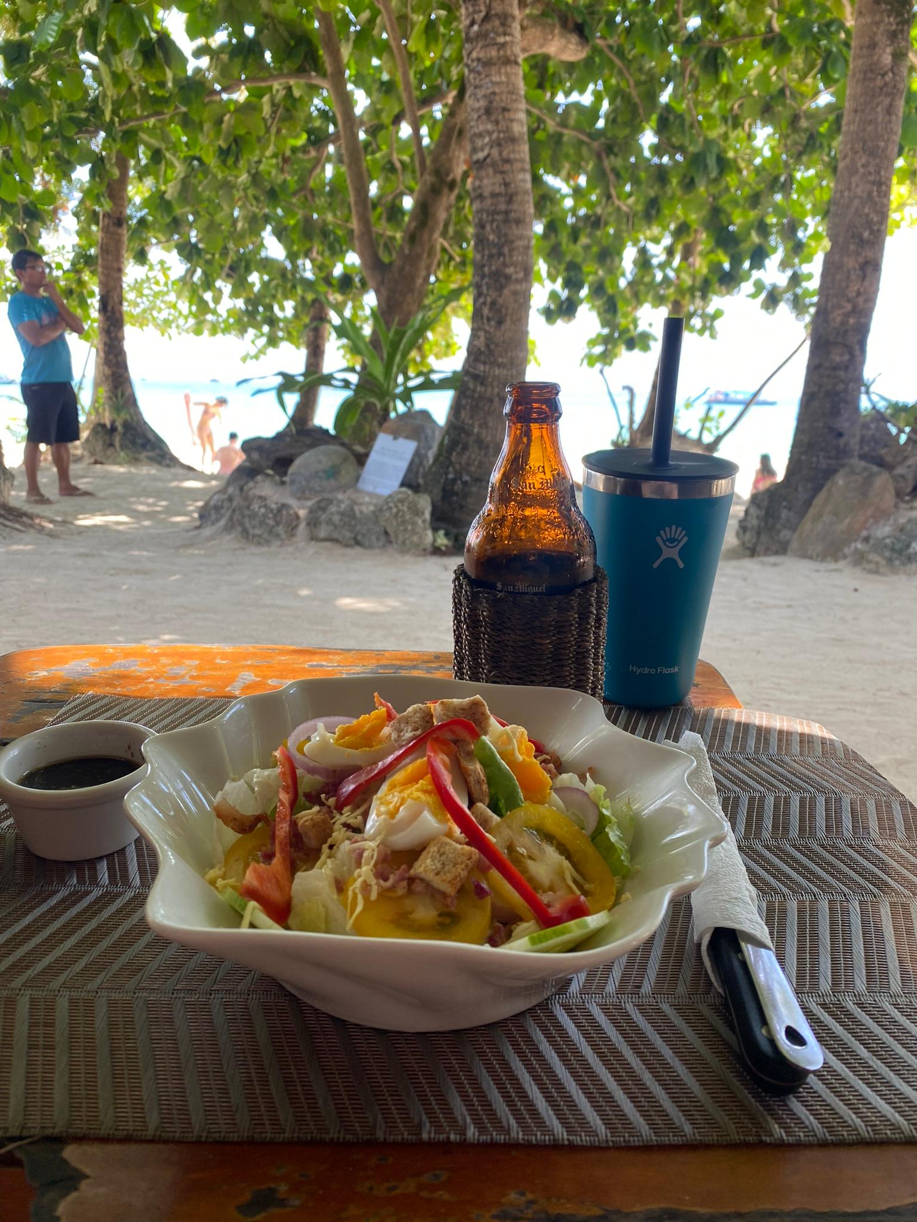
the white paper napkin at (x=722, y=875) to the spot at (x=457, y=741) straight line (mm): 135
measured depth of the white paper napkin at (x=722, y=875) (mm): 572
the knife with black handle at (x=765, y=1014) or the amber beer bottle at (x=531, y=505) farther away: amber beer bottle
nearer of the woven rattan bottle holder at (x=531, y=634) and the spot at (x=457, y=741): spot at (x=457, y=741)
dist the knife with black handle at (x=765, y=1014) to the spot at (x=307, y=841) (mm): 195
